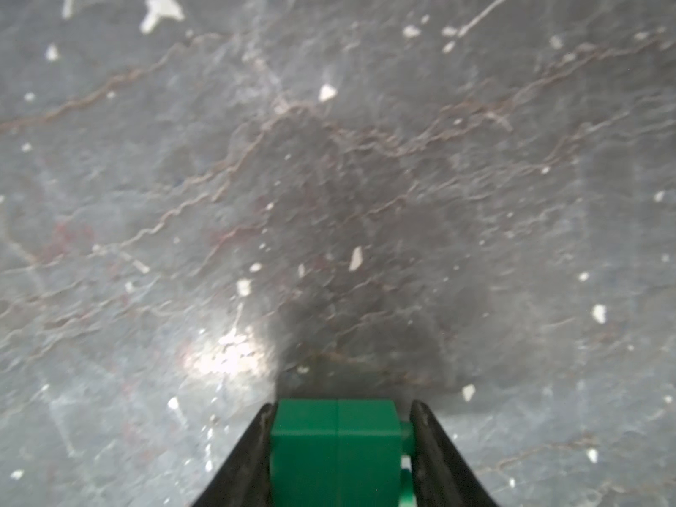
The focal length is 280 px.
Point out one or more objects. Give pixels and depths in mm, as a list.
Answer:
- green brick (337,442): 79 mm

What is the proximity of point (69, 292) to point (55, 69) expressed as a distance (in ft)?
0.193

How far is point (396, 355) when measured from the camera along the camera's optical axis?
3.81 inches

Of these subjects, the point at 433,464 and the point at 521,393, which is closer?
the point at 433,464

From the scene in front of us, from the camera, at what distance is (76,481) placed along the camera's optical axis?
108mm

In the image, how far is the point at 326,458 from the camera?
7.9 centimetres

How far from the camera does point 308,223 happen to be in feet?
0.284

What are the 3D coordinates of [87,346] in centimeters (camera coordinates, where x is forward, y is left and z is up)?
(9.6, 8.1, -2.8)

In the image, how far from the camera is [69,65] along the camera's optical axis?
77 mm

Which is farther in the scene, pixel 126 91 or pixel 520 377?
pixel 520 377

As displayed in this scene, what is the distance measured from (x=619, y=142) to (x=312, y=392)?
0.398 ft

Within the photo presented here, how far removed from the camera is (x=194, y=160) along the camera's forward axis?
0.083 meters

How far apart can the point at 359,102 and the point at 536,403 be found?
115mm

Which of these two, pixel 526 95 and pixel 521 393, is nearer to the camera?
pixel 526 95

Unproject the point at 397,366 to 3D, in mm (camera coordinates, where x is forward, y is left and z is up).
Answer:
(98, -21, -37)

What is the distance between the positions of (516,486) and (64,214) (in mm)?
181

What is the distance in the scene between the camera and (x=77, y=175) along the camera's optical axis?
0.084m

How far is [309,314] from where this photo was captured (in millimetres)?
93
